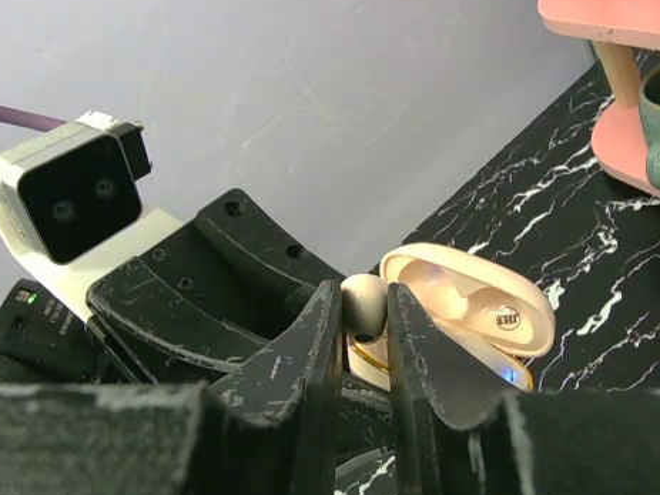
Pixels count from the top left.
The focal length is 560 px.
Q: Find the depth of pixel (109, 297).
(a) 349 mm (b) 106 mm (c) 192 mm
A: c
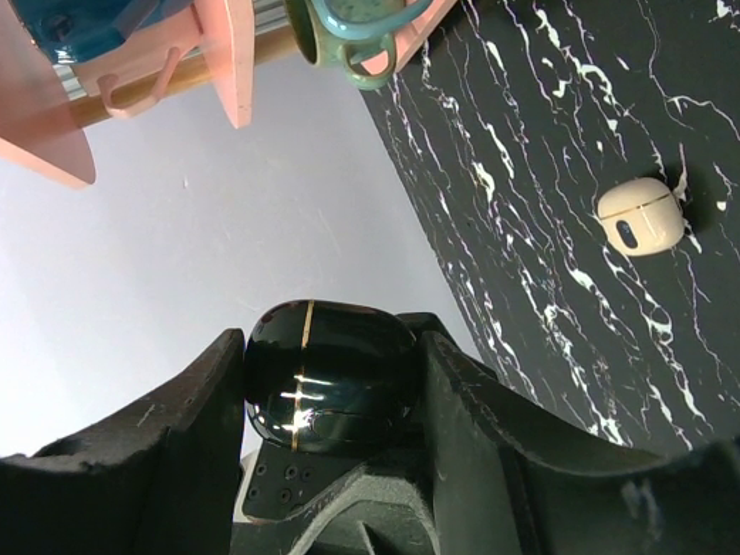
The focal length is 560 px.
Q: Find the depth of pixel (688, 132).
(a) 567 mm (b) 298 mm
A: b
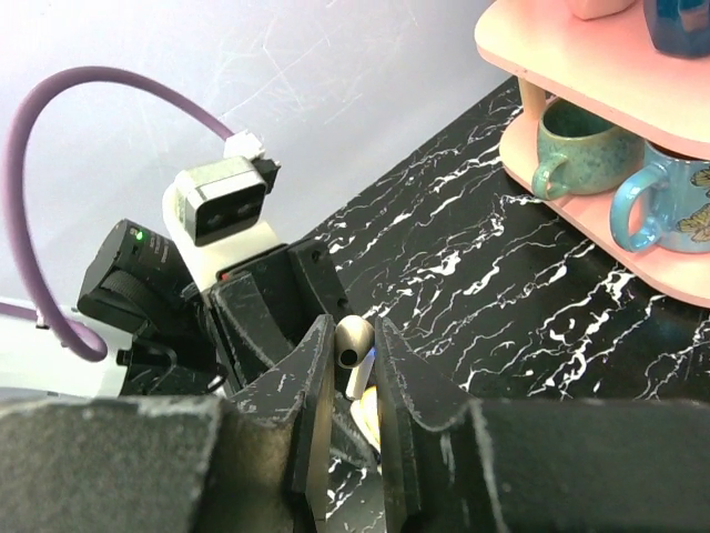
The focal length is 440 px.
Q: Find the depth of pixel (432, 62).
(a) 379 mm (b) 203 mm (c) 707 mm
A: c
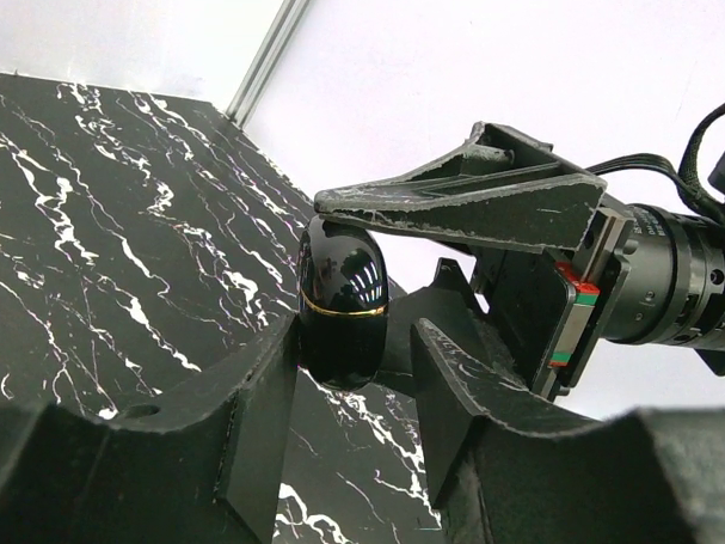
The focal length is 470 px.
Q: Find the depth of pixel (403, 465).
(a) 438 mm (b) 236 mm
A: a
